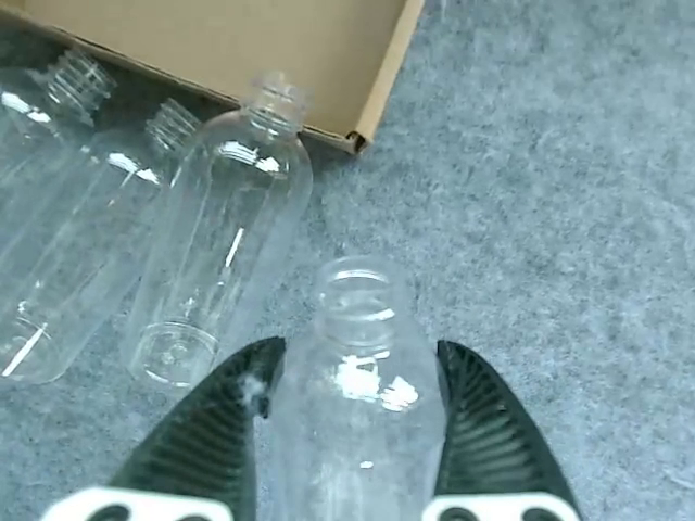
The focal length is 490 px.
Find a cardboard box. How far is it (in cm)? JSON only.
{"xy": [339, 48], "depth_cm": 19.2}
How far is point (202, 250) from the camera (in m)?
0.197
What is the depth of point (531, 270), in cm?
20.1
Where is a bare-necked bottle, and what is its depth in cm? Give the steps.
Pixel: (76, 261)
Edges: (44, 209), (140, 274)
Size in the image = √((140 − 44)² + (274 − 209)²) = 116 px
True size ≈ 4.5 cm
Distance = focal length × true size ÷ size in the image = 490 × 4.5 ÷ 116 = 19.0 cm
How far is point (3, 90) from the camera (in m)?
0.164
